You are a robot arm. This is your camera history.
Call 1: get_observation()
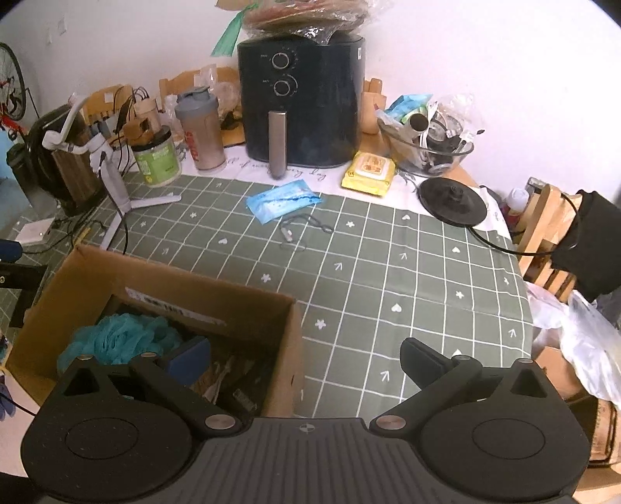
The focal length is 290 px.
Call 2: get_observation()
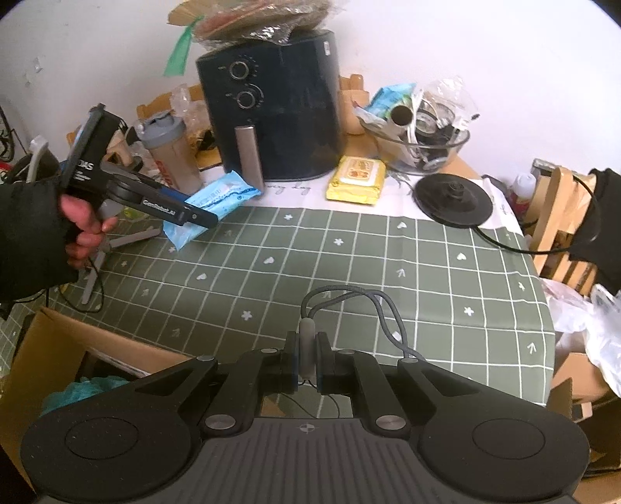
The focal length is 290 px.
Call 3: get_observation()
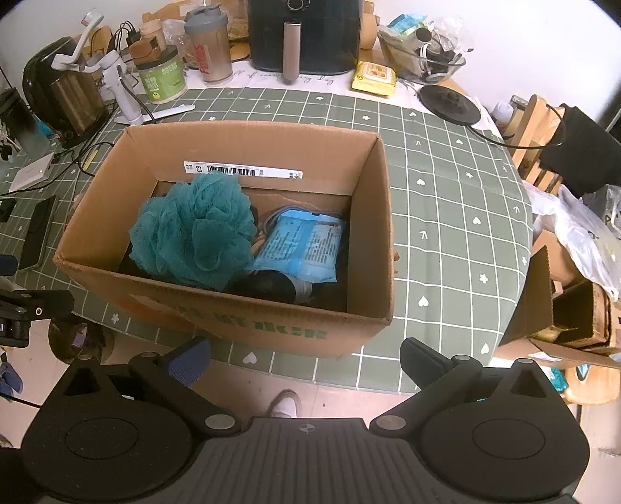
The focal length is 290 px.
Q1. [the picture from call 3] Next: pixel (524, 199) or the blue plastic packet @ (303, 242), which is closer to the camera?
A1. The blue plastic packet @ (303, 242), I think.

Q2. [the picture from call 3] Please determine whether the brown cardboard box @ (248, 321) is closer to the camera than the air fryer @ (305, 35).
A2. yes

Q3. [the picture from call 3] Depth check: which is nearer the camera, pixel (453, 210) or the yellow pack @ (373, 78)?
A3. Should be pixel (453, 210).

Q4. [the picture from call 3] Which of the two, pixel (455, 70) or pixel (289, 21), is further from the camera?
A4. Pixel (455, 70), by depth.

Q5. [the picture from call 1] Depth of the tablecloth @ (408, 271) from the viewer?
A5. The tablecloth @ (408, 271) sits about 42.7 cm away.

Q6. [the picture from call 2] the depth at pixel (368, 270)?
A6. I'd estimate 40.0 cm.

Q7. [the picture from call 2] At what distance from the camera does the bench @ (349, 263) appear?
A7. It's 41.3 cm away.

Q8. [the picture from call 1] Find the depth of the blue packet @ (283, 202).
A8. The camera is 51.0 cm from the blue packet @ (283, 202).

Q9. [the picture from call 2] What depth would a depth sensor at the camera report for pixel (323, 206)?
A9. Approximately 50.0 cm.

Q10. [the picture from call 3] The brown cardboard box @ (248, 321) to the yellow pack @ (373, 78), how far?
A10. I get 55.5 cm.

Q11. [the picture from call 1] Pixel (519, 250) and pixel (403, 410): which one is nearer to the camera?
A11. That would be pixel (403, 410).

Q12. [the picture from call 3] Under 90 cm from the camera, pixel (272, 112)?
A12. yes

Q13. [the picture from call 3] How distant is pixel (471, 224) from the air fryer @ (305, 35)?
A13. Just about 48.6 cm.

